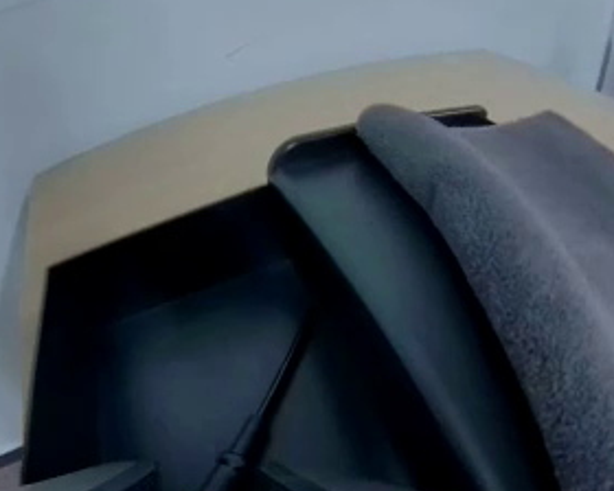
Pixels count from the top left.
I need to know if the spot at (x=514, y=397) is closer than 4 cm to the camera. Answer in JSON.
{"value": false}
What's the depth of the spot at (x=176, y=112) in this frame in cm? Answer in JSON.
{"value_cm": 45.9}
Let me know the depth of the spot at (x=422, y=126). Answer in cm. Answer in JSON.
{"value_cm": 16.4}
